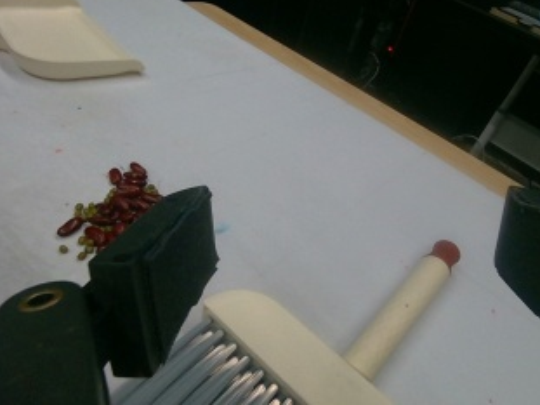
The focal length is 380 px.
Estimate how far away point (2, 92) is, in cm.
31.1
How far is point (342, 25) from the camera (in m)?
1.616
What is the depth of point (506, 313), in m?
0.282
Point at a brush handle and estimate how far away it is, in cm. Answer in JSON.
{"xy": [370, 350], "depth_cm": 21.3}
